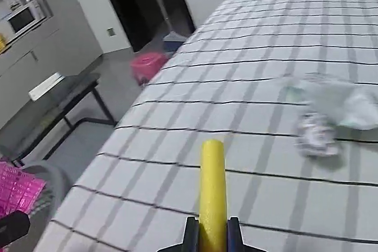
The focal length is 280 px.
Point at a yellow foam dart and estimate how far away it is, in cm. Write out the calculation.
Location: (212, 190)
Endpoints: (199, 209), (226, 209)
Apparent span = 226 − 199 = 27 px
True span ≈ 1.2 cm
Depth = focal length × true span / apparent span = 280 × 1.2 / 27 = 12.4 cm
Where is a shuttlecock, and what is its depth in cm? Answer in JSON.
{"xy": [4, 192], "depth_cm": 15.5}
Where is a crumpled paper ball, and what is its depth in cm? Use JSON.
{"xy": [315, 137], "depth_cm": 20.6}
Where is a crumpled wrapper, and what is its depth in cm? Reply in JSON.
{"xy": [349, 105], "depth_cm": 19.8}
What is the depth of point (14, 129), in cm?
134.7
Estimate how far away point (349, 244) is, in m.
0.160
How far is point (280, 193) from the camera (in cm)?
20.3
